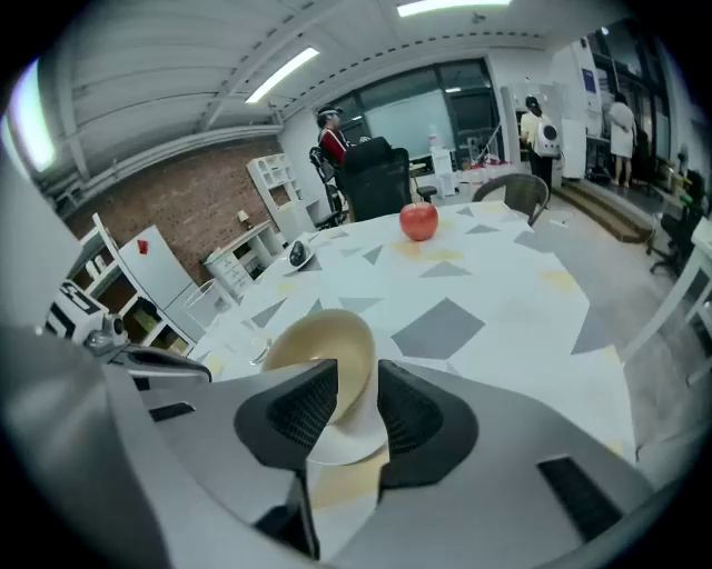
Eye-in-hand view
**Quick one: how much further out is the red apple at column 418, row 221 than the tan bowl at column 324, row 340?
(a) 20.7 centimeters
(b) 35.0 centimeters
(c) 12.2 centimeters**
(c)

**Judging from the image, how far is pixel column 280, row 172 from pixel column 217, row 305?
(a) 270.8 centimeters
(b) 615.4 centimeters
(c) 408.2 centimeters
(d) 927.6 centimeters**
(c)

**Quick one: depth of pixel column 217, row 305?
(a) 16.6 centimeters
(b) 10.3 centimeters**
(a)

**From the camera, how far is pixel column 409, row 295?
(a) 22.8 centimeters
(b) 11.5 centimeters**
(a)

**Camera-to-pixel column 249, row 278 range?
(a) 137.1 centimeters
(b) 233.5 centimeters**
(b)

